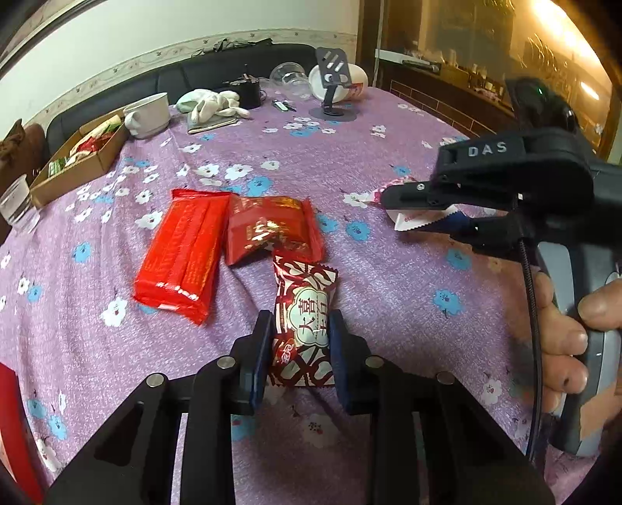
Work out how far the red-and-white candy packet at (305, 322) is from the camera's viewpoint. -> Approximately 10.9 centimeters.
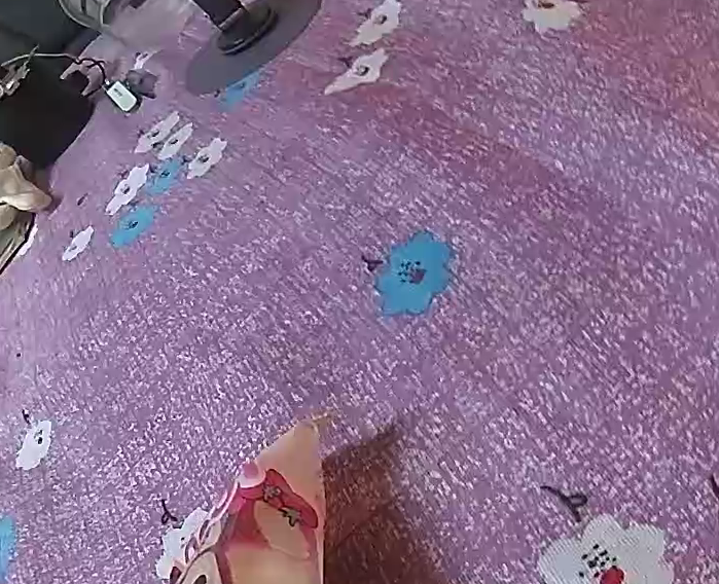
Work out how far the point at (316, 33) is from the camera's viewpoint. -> Approximately 25.3 centimeters.
